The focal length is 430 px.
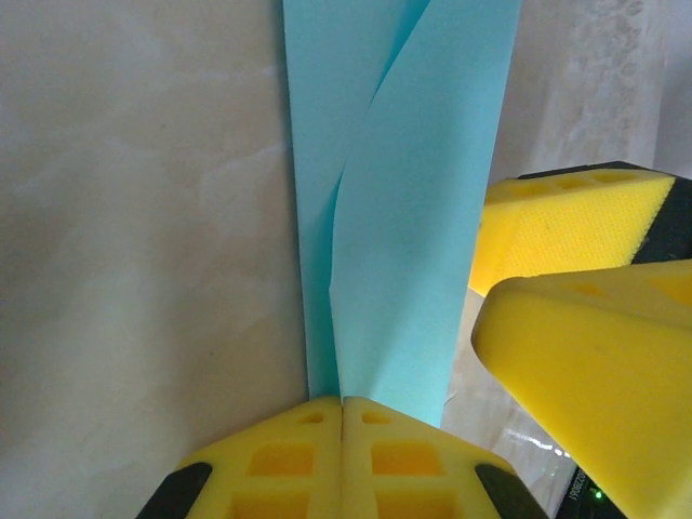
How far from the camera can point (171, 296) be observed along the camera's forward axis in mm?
66

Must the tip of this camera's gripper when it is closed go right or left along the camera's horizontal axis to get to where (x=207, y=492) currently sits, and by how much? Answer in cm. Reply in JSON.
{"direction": "left", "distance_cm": 1.9}

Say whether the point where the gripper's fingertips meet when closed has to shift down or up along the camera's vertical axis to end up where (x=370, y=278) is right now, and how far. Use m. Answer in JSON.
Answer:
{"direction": "up", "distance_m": 0.031}

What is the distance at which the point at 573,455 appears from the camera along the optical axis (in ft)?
0.220

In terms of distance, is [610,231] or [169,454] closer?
[169,454]

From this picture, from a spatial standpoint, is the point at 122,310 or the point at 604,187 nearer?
the point at 122,310

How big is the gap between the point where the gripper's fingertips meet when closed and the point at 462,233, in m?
0.051

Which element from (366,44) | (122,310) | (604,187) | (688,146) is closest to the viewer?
(122,310)

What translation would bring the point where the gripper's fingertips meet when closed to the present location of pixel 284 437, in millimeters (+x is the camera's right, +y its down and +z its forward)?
(-10, -4, -21)

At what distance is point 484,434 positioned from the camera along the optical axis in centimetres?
17.7

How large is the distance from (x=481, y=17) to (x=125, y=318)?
0.093 metres

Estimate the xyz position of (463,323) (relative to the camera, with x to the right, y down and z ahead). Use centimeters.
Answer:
(4.2, 2.0, 14.3)

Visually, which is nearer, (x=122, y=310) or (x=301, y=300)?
(x=122, y=310)

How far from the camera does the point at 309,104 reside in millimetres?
78

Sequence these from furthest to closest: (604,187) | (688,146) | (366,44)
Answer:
1. (688,146)
2. (604,187)
3. (366,44)

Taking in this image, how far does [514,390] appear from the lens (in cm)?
7.1

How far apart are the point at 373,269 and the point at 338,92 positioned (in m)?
0.036

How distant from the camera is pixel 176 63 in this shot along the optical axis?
0.200ft

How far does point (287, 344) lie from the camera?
85 mm

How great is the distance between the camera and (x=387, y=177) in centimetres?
8.8

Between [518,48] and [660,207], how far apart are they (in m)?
0.073

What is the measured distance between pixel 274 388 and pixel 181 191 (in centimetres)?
4.2

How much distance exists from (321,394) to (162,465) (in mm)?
34

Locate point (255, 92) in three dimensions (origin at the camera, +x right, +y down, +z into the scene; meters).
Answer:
(-0.014, -0.029, 0.071)

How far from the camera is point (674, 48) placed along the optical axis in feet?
1.432

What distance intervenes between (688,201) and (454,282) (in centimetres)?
7.0

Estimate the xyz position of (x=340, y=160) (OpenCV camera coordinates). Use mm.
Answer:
(0, -20, 83)
